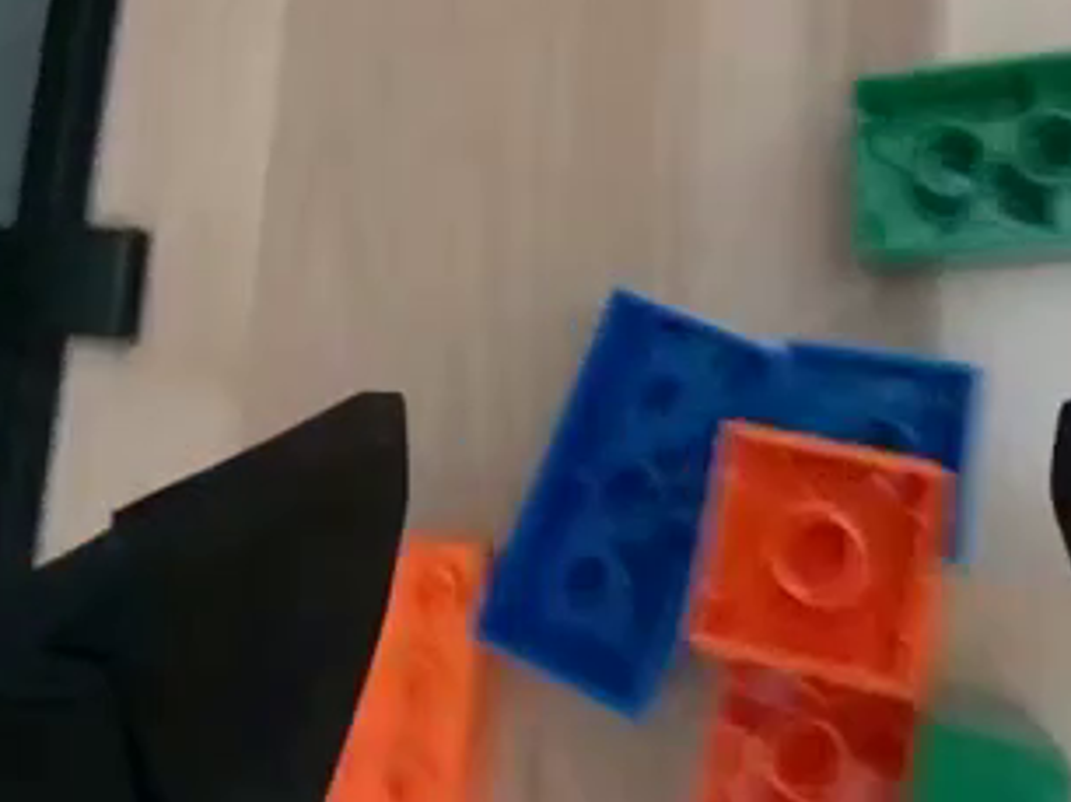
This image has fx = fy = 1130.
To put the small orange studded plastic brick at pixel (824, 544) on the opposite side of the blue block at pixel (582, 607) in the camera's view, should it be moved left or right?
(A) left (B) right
A
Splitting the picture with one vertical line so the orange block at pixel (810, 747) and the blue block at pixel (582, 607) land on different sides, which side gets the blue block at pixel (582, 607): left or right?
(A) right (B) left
B
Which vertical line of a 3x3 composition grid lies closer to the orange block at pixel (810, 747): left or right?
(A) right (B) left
A
